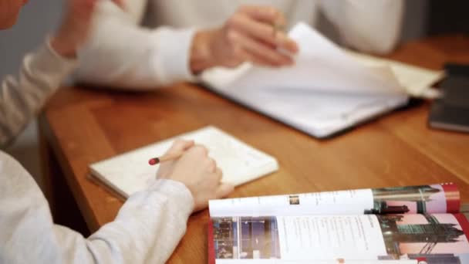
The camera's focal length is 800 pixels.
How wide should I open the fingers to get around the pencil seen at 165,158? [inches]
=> 0.3 inches
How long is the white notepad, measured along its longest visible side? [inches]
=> 9.6 inches.
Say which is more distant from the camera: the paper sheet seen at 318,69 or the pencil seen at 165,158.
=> The farther one is the paper sheet.
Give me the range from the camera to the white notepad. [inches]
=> Its depth is about 44.7 inches.
